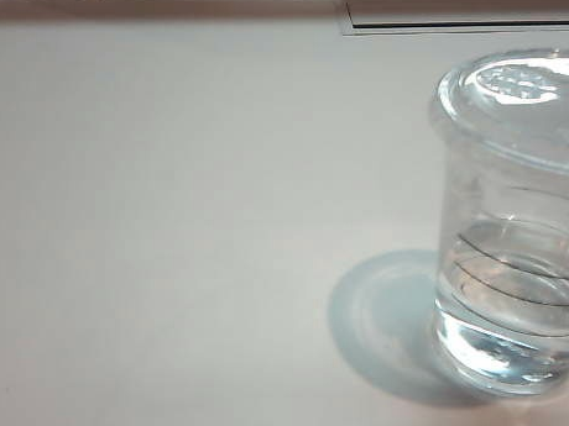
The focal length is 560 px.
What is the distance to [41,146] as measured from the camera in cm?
42.5

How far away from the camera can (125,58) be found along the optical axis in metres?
0.56

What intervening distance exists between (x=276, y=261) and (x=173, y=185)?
10.5 cm

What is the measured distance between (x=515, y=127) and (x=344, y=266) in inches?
5.57

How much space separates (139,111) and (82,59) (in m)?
0.14

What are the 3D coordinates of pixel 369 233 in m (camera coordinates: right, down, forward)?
(0.050, 0.013, 0.332)

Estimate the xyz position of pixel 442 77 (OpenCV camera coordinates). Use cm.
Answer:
(14.3, -12.3, 51.0)

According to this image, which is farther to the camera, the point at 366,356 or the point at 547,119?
the point at 366,356

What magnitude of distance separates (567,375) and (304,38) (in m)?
0.45

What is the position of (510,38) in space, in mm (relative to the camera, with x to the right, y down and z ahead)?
(233, -180, 581)

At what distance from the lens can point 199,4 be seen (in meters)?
0.69

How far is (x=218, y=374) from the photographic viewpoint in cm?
25.5

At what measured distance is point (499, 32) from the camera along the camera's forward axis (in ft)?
1.95

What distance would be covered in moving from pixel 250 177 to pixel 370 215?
0.295ft

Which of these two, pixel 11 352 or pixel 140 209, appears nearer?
pixel 11 352

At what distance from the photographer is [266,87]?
1.643ft

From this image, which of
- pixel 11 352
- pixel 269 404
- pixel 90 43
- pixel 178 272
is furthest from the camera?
pixel 90 43

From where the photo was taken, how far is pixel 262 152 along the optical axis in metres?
0.41

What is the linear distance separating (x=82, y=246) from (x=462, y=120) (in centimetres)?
23.4

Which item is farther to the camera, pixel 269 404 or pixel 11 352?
pixel 11 352

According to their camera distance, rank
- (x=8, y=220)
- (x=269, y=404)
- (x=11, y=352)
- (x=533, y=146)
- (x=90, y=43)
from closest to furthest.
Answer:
(x=533, y=146) < (x=269, y=404) < (x=11, y=352) < (x=8, y=220) < (x=90, y=43)

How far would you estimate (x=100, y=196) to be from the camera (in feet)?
1.22

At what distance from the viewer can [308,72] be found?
0.53 meters
